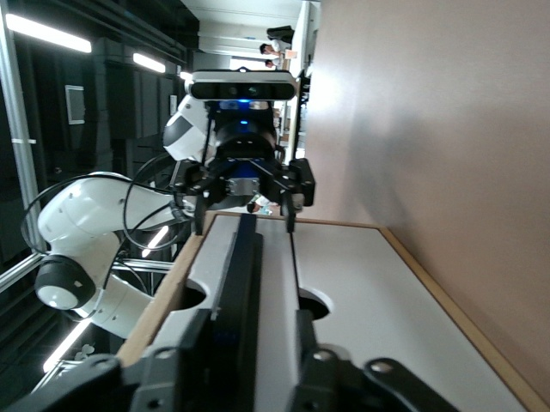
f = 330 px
Q: Which is further off, point (458, 241) or point (125, 306)?
A: Point (125, 306).
Q: How far would I have to move to get from point (147, 399) to point (458, 241) in a straight line?
A: ~22.6 cm.
Q: Estimate the distance that separates point (456, 91) and point (493, 57).
A: ~4.2 cm.
Q: How far is point (493, 57) from where the picture was taken?
A: ~21.5 cm.
